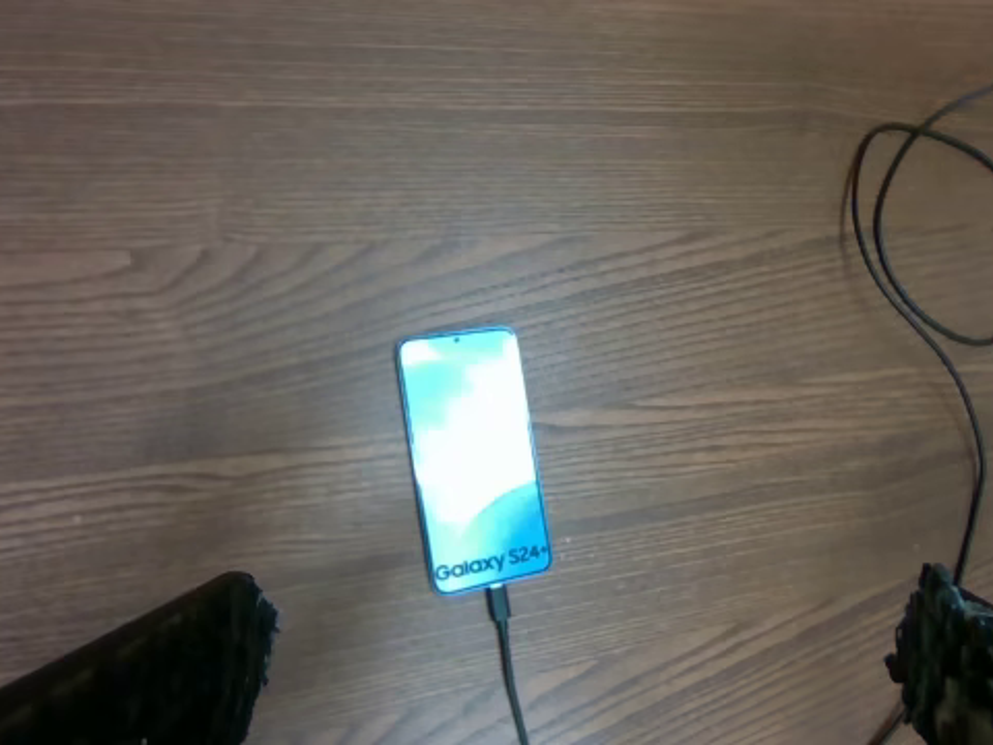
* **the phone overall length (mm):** 158
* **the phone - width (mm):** 76
